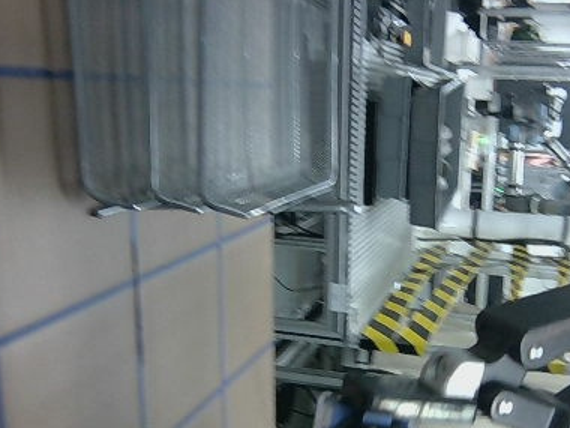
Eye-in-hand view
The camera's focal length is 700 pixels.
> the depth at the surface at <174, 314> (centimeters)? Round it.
87 cm
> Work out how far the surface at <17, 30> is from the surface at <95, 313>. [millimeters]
277 mm
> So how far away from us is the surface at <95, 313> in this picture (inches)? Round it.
29 in
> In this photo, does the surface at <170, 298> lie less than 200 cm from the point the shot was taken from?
yes
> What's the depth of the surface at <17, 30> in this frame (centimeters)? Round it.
62 cm
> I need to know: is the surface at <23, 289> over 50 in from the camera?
no
